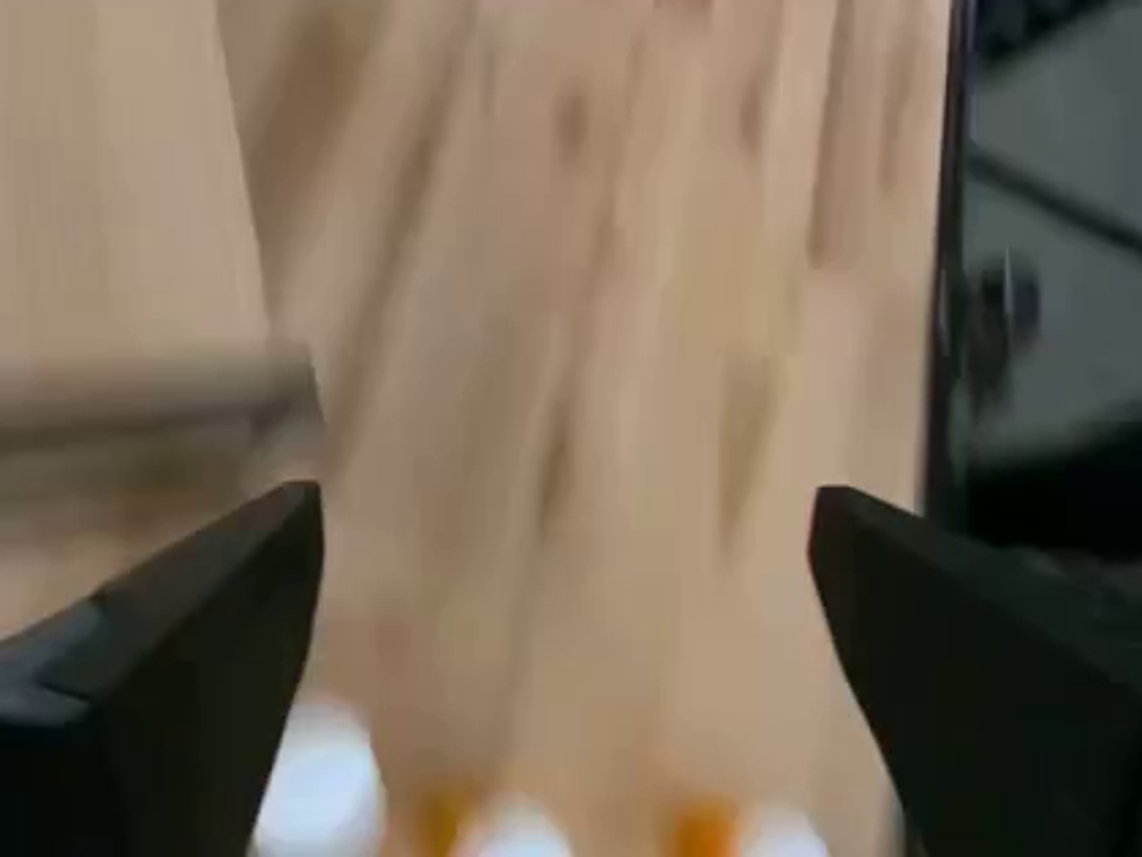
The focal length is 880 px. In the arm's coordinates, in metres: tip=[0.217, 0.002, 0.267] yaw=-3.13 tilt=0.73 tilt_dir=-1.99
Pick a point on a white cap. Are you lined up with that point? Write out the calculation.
White cap: at (322, 814)
Spot straight below the gripper: (290, 615)
Gap right in the picture ≈ 0.007 m
Gap up in the picture ≈ -0.069 m
Picture right, in the arm's axes = (cos(yaw), sin(yaw)) = (cos(-3.13), sin(-3.13)) = (-1.000, -0.012)
Picture up, in the arm's axes = (-sin(yaw), cos(yaw)) = (0.012, -1.000)
Move = gap right · picture right + gap up · picture up = 0.007 · (-1.000, -0.012) + (-0.069) · (0.012, -1.000) = (-0.008, 0.069) m
Goal = tip + move = (0.217, 0.002) + (-0.008, 0.069) = (0.209, 0.071) m
Length of the move = √((-0.008)² + 0.069²) = 0.069 m
Lined up (within 0.02 m)? 0.069 ≥ 0.02, so no
